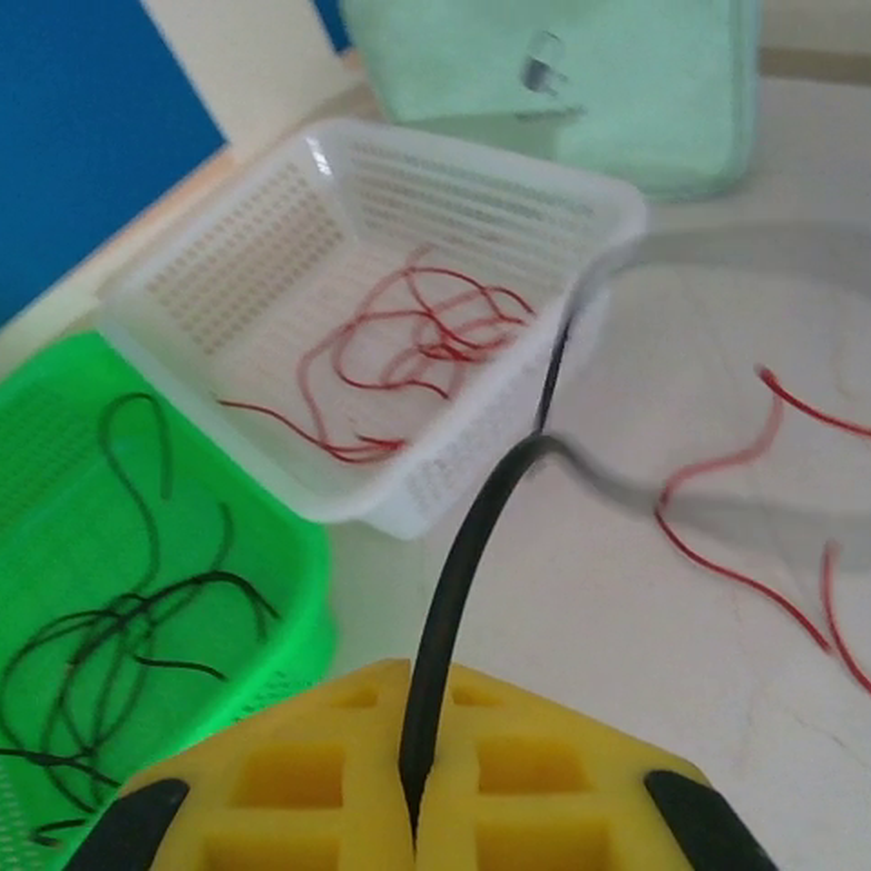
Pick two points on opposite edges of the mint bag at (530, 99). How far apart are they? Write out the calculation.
Actual size ≈ 26.2 cm
Endpoints: (378, 99), (755, 99)
Apparent size = 755 - 378 = 377 px
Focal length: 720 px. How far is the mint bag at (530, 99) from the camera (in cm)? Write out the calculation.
Depth = focal length · actual size / apparent size = 720 · 26.2 / 377 = 50.0 cm
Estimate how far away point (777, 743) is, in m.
0.310
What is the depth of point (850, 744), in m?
0.300
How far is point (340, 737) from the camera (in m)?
0.071
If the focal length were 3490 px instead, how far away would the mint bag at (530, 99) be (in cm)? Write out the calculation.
Depth = focal length · actual size / apparent size = 3490 · 26.2 / 377 = 242.5 cm
